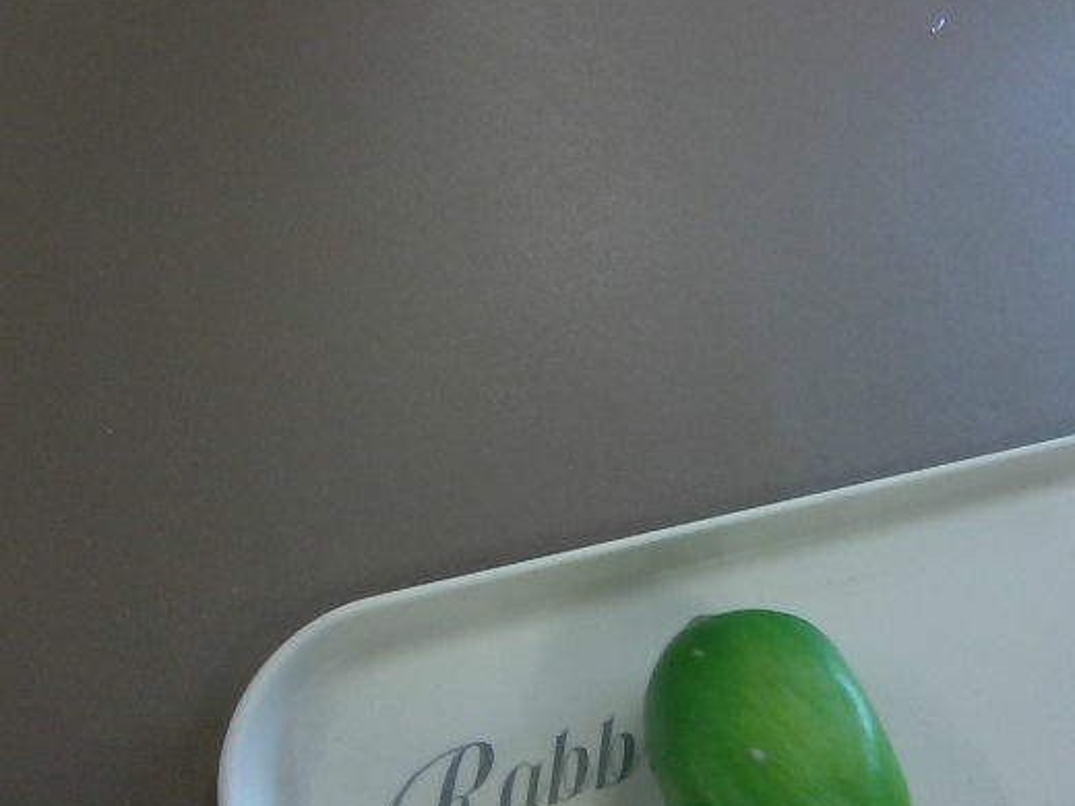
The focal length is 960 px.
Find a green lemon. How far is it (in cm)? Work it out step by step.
Location: (770, 747)
Edge pixels: (646, 729), (883, 729)
Size in pixels = 883 - 646 = 237 px
Real size ≈ 5.0 cm
Distance = focal length × real size / size in pixels = 960 × 5.0 / 237 = 20.3 cm
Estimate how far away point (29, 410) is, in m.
0.222
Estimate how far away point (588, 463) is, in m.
0.254
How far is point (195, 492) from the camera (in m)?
0.225
